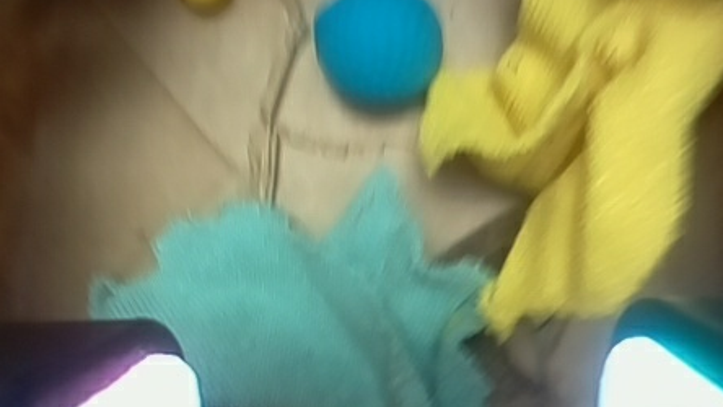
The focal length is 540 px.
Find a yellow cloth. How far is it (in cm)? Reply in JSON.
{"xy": [601, 140], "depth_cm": 12.2}
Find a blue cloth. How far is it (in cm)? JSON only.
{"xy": [308, 328], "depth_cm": 16.3}
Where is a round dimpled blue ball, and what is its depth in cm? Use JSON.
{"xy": [378, 43], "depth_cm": 15.2}
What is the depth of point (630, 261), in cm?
11.9
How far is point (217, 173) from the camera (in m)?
0.181
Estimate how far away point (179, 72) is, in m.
0.185
